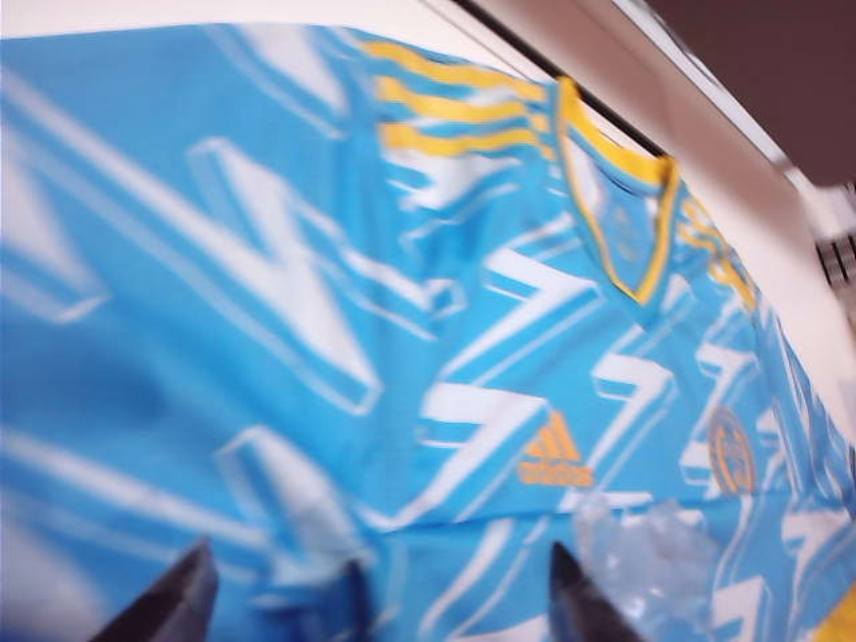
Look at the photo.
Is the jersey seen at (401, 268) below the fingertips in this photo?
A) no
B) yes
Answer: A) no
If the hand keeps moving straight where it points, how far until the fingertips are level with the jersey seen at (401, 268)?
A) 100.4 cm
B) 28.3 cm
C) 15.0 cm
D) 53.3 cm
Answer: C) 15.0 cm
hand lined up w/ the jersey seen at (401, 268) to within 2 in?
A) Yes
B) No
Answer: A) Yes
